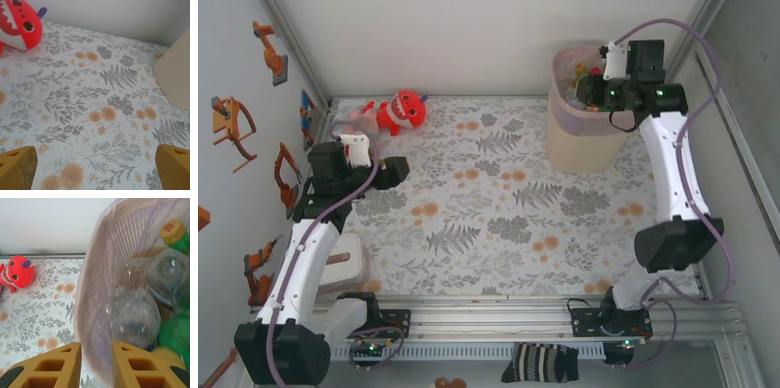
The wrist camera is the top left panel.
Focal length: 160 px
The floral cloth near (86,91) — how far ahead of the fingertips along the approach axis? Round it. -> The floral cloth near (86,91): 31 centimeters.
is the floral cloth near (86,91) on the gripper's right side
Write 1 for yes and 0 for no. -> 0
